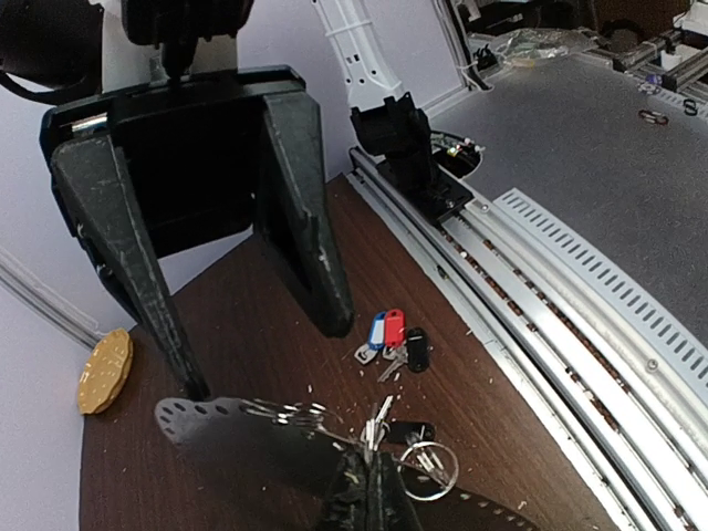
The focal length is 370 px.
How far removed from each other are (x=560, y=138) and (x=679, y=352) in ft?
1.15

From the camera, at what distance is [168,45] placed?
8.4cm

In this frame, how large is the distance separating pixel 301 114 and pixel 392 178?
46.6 centimetres

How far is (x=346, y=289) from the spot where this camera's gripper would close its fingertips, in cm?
5.0

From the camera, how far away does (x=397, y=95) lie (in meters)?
0.41

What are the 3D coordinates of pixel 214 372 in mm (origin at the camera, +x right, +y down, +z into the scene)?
(-213, 136, 486)

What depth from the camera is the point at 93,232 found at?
0.263 ft

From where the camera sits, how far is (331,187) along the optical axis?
64.5 centimetres

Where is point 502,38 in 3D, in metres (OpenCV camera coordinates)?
(0.323, -0.557, 0.708)

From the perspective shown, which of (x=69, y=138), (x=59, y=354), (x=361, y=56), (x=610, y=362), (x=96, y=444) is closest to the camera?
(x=69, y=138)

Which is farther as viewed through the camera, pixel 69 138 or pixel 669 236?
pixel 669 236

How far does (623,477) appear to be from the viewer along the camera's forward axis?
21.4 cm

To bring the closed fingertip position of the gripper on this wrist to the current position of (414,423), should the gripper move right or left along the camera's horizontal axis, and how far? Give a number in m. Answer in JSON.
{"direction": "right", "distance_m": 0.045}

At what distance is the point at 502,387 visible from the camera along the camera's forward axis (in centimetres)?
31.0

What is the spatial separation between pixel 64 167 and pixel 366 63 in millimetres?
382

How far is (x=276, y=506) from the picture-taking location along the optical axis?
0.33 m

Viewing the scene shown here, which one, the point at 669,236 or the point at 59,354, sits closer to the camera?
the point at 669,236

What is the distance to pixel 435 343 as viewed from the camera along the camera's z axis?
0.37 meters

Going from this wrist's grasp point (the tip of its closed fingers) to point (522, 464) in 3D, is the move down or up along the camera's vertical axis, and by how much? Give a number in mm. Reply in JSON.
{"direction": "down", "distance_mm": 102}

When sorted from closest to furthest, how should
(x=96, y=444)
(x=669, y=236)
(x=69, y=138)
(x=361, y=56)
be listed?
(x=69, y=138)
(x=669, y=236)
(x=361, y=56)
(x=96, y=444)

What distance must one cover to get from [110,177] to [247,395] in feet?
1.31

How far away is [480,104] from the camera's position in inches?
23.97

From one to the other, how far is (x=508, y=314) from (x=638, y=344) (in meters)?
0.13

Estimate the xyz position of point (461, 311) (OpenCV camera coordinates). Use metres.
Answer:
(0.102, 0.037, 0.382)

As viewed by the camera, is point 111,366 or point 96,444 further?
point 111,366

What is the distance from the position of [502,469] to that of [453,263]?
0.24 m

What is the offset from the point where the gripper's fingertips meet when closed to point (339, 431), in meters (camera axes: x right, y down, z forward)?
(-0.027, 0.105, 0.261)
